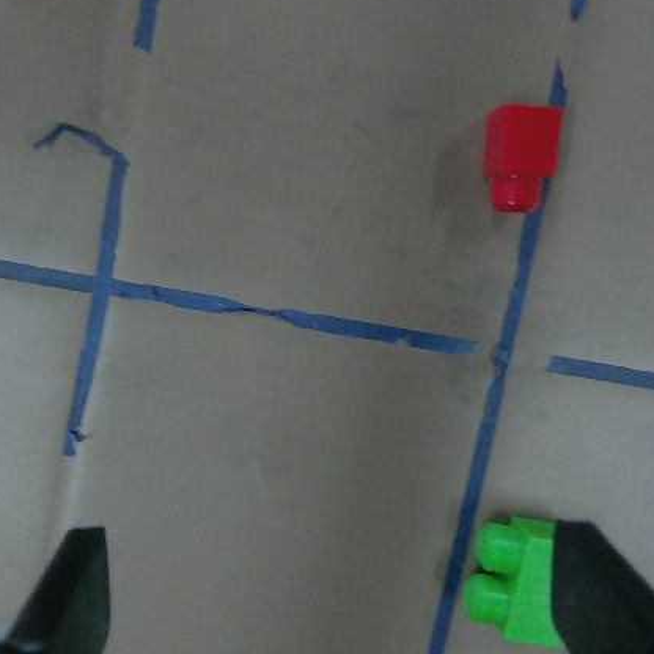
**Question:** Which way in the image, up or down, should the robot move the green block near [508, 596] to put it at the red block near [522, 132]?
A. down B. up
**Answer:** B

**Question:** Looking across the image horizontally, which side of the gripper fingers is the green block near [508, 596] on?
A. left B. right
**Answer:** B

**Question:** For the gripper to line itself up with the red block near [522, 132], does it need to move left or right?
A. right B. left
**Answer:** A

